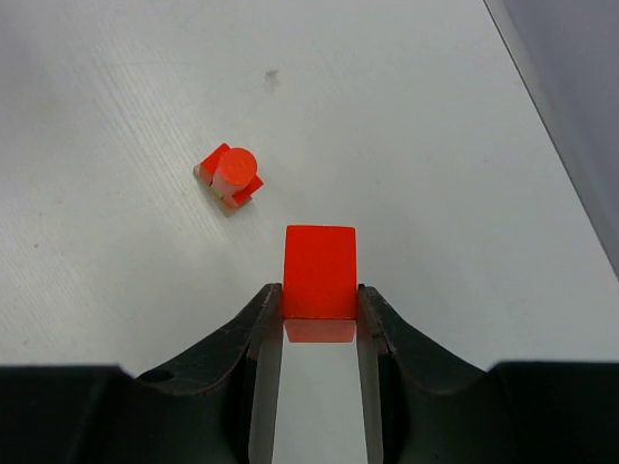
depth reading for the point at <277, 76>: 16.1 inches.
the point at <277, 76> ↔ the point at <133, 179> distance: 6.3 inches.
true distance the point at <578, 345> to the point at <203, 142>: 18.4 inches.
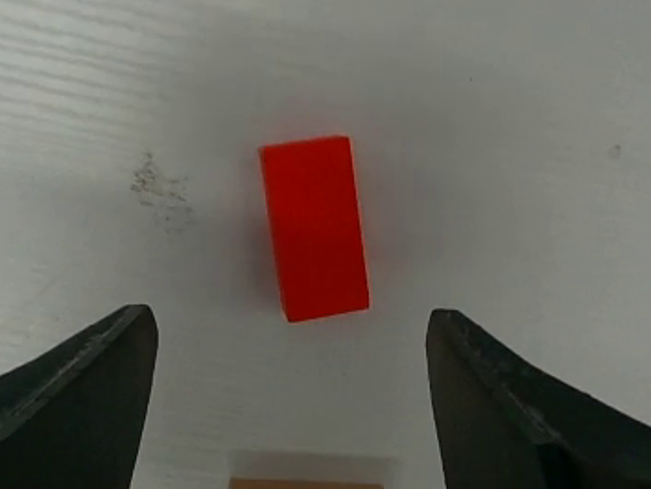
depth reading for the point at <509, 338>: 9.1 inches.
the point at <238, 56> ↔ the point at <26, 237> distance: 3.0 inches.
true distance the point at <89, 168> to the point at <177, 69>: 1.4 inches.
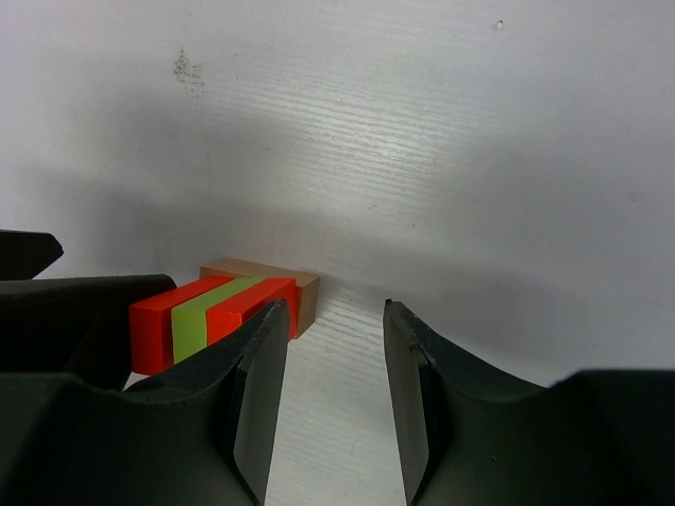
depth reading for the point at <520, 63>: 6.4 inches.
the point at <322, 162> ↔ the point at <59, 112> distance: 5.9 inches.
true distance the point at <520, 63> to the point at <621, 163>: 2.2 inches.
